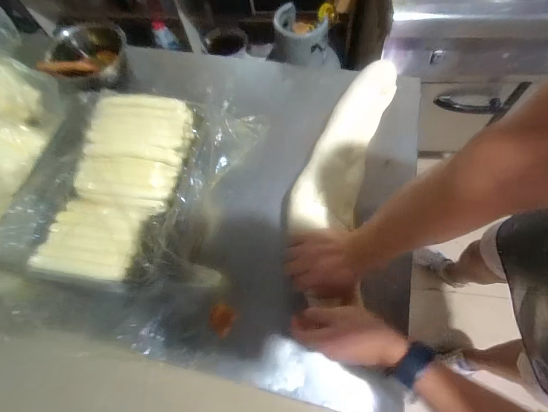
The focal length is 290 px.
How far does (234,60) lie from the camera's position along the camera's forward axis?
74.1 cm

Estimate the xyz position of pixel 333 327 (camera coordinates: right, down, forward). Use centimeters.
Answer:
(8.0, 16.1, 38.9)

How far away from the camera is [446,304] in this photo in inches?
46.64

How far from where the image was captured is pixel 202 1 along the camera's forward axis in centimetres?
134.5

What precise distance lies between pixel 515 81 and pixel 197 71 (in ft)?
3.274

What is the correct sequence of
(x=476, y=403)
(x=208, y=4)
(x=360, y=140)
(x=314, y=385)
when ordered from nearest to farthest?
(x=476, y=403) → (x=314, y=385) → (x=360, y=140) → (x=208, y=4)

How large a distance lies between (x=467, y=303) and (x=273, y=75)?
1142 millimetres

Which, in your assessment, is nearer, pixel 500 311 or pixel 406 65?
pixel 406 65

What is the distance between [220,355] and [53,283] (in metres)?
0.288

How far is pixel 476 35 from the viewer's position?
809 mm

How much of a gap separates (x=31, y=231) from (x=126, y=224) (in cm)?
15.2

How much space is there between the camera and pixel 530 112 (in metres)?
0.209

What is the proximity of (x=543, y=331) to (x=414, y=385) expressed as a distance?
0.350m

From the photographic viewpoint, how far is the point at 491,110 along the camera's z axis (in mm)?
1026

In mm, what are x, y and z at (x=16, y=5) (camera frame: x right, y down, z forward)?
(-1255, -977, 1484)

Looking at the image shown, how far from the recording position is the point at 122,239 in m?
0.524

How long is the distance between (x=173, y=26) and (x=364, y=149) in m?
1.389

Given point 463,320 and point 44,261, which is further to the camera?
point 463,320

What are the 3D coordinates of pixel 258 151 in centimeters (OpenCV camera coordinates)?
(-3.4, -11.8, 64.4)

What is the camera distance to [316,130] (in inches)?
25.86

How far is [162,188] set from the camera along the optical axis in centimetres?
53.2

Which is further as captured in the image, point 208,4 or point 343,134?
point 208,4

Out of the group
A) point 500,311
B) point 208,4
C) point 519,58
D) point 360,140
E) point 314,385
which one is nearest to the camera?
point 314,385
